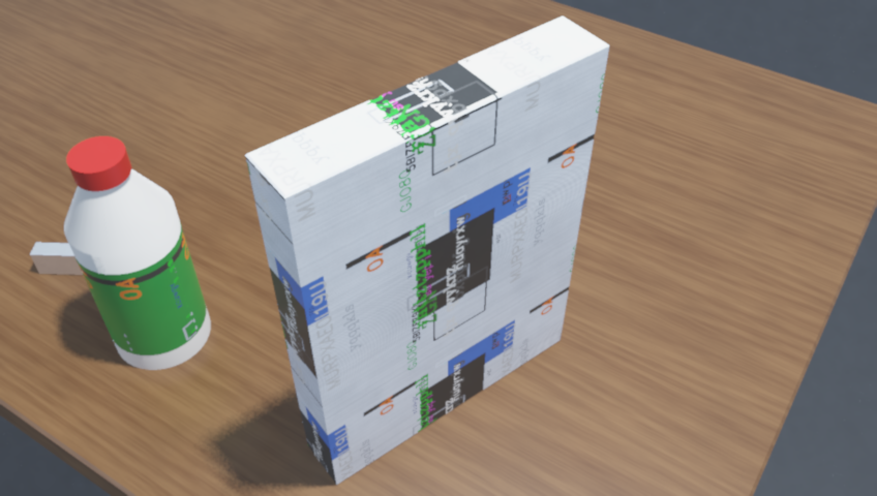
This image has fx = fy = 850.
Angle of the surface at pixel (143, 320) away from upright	0 degrees
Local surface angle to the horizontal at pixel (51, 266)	90 degrees
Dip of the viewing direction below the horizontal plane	46 degrees
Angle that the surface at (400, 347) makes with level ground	90 degrees
